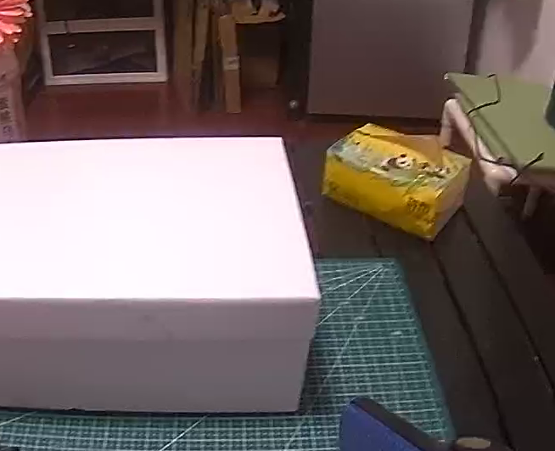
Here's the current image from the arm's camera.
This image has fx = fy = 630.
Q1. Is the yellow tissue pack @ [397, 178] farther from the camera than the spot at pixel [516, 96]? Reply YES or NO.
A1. NO

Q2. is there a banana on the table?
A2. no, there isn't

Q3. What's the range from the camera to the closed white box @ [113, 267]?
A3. 0.40 m

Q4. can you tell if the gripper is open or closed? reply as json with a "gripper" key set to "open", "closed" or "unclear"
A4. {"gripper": "unclear"}

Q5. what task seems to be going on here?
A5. probably handling the white box, but it's not clear

